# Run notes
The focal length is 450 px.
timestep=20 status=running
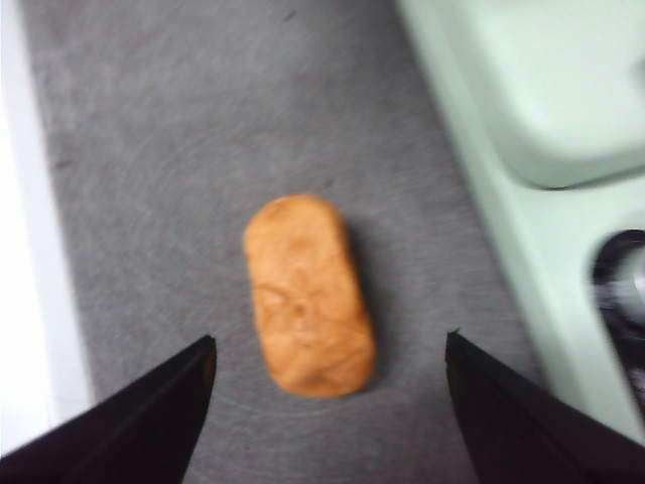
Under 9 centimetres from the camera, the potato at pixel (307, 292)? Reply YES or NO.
NO
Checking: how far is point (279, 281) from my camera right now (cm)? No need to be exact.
19
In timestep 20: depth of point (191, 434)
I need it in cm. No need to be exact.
11
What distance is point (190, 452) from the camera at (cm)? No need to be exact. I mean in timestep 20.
11
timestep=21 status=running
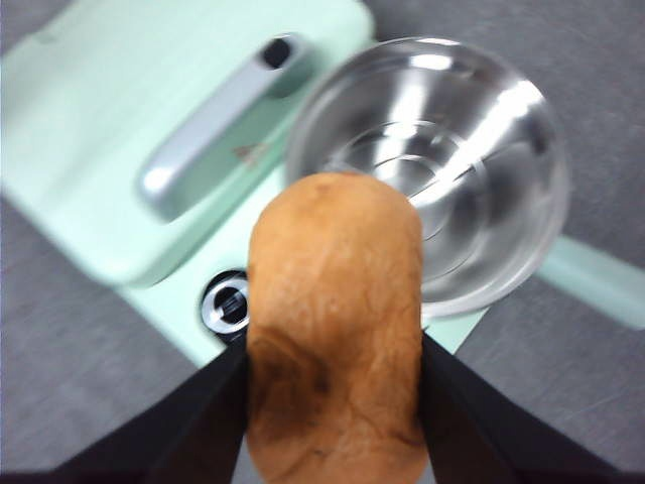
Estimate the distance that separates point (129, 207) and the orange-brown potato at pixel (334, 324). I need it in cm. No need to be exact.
23
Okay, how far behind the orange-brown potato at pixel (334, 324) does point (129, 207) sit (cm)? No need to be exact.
18
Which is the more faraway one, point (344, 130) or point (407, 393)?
point (344, 130)
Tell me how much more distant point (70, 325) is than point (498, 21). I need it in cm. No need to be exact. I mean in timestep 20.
5
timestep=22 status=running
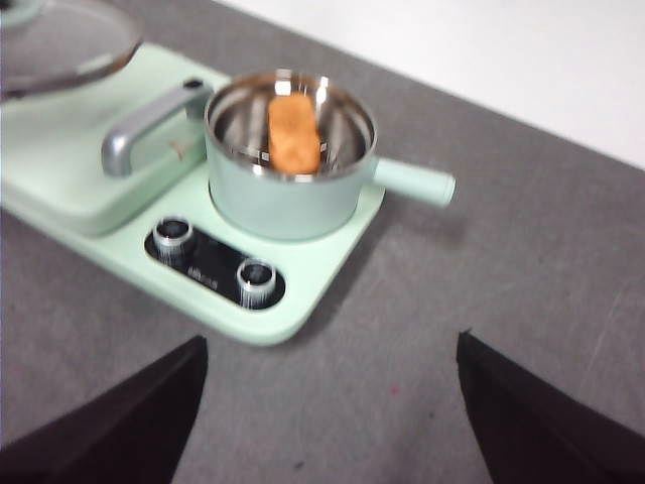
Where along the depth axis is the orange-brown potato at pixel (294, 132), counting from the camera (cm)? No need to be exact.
41
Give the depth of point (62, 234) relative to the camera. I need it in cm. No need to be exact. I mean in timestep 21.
28
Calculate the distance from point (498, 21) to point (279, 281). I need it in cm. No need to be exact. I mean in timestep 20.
14
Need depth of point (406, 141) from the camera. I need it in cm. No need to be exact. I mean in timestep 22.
65
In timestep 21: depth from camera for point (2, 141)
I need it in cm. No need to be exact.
29
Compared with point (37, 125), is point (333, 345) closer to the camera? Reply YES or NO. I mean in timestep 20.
YES
